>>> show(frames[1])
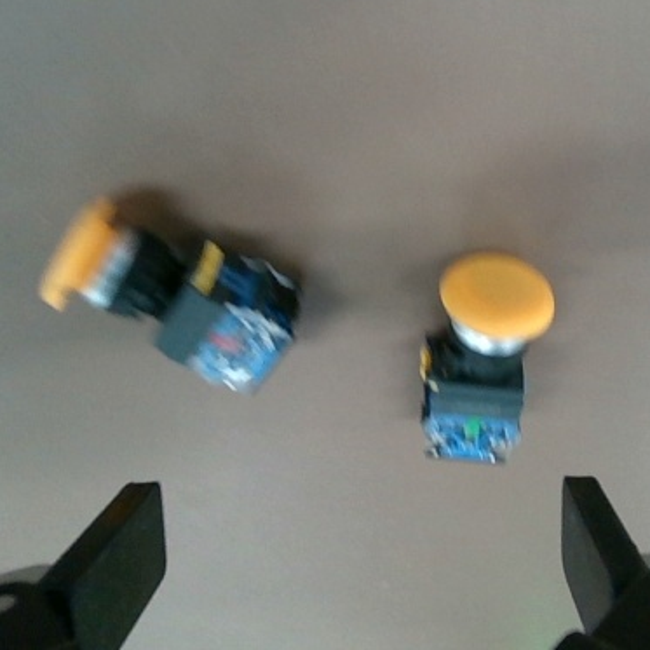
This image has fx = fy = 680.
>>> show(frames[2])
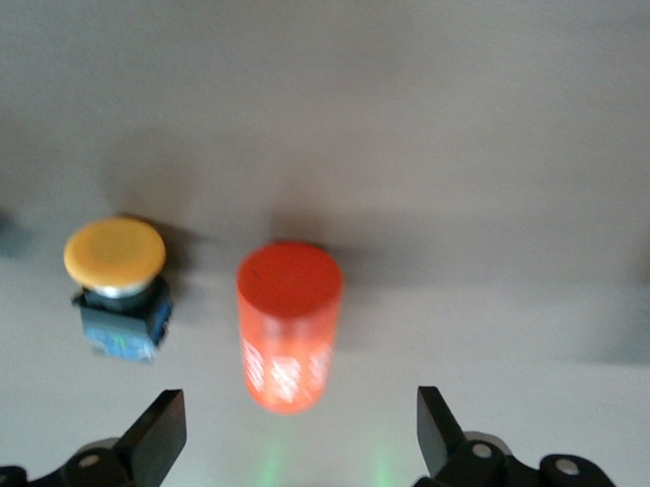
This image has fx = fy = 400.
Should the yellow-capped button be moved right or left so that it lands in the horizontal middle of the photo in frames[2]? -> Right.
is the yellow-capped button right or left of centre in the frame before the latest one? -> Right.
